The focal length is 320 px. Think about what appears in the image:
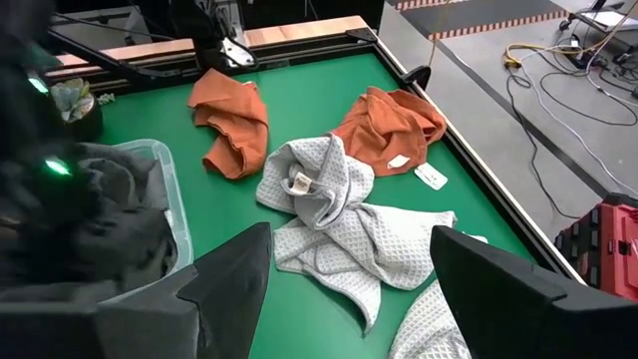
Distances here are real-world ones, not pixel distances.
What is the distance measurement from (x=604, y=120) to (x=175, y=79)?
2514 mm

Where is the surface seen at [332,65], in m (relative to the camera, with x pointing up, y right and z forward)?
(0.267, 0.021, 0.747)

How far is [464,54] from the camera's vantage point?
246.1 centimetres

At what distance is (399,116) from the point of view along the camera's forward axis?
1.798 ft

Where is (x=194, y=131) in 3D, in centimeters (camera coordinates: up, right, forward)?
(9.1, -23.4, 59.0)

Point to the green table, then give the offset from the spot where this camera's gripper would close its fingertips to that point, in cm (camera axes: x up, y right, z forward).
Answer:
(298, 110), offset (15.9, -6.0, 53.4)

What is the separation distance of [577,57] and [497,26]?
66.6cm

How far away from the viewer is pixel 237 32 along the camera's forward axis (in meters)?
0.74

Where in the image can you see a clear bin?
(171, 189)

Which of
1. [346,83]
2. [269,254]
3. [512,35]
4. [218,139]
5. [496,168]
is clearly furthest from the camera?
[512,35]

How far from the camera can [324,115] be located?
638 mm

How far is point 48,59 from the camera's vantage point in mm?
241

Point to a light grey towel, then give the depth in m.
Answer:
[334,215], 0.421 m

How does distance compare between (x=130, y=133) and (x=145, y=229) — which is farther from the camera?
(x=130, y=133)

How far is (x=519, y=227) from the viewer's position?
48.0 centimetres

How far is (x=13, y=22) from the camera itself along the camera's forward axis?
0.636 feet

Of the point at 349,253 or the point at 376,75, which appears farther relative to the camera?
the point at 376,75

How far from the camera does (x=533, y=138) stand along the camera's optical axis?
75.19 inches

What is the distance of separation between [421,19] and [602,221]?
7.315ft

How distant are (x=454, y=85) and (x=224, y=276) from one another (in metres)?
2.41
